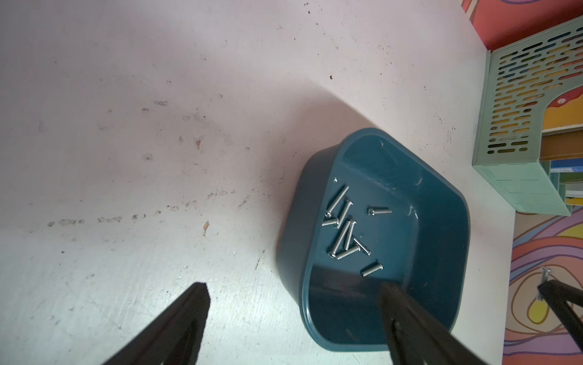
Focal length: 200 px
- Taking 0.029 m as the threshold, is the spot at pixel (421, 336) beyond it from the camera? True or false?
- true
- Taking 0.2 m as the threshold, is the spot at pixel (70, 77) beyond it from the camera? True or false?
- false
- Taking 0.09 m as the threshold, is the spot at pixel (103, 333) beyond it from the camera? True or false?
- true
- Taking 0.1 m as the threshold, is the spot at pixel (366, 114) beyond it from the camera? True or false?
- true
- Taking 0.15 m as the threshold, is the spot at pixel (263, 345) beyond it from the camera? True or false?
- true
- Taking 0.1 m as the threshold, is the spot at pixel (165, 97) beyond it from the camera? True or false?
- true
